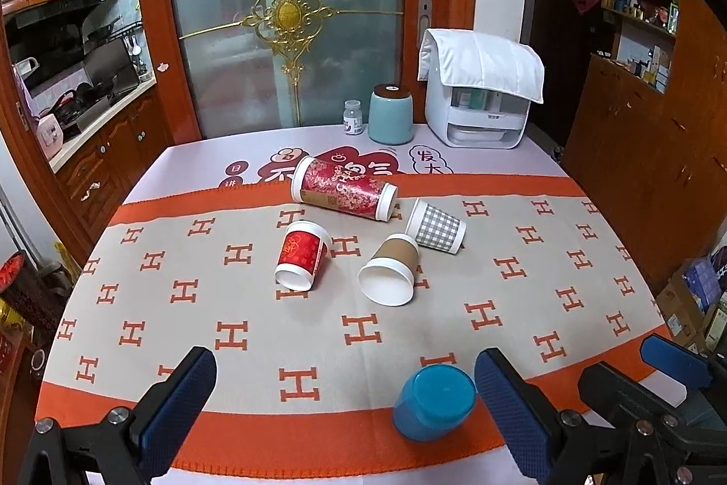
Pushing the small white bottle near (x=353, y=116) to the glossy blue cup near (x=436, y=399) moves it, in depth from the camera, closer
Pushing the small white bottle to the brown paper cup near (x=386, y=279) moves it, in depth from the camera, closer
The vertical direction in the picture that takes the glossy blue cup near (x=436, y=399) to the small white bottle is up.
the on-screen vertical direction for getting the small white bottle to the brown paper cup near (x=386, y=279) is down
